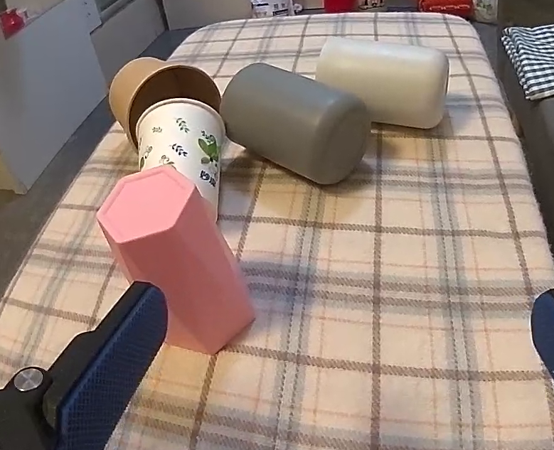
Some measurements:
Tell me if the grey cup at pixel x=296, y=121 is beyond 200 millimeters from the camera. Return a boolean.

True

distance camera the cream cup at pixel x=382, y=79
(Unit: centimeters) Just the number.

31.9

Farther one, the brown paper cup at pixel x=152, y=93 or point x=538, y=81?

point x=538, y=81

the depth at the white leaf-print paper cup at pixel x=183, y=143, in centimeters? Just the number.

29.4

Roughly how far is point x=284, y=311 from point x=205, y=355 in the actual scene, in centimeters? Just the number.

5.4

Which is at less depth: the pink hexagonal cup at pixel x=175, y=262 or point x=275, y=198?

pink hexagonal cup at pixel x=175, y=262

